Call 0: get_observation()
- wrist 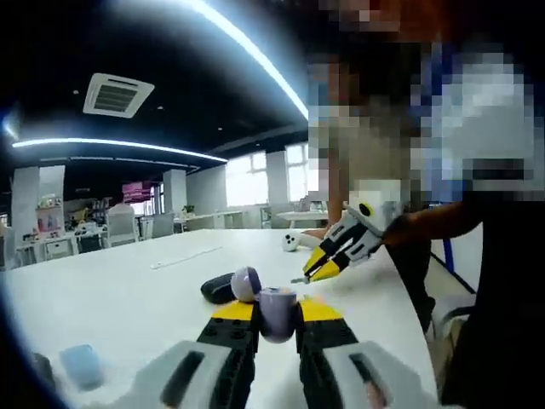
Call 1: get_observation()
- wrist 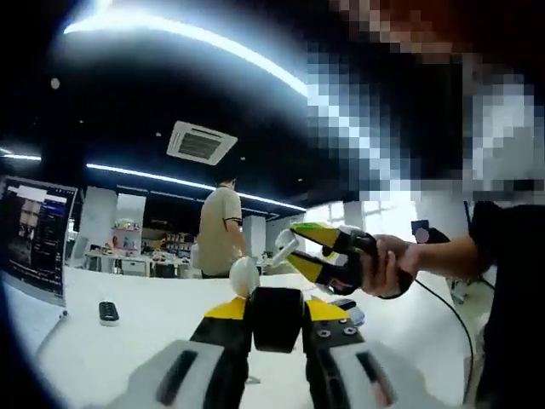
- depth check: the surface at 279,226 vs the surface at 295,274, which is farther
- the surface at 279,226
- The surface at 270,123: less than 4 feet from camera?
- no
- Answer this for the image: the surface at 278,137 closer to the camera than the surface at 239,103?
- no
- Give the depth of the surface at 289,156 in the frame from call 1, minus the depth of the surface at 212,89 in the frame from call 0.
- 3.4 feet
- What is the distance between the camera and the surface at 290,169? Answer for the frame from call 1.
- about 11.6 feet
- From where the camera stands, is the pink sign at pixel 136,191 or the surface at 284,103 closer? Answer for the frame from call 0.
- the pink sign at pixel 136,191
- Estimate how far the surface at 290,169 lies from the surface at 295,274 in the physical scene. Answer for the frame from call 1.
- about 8.6 feet
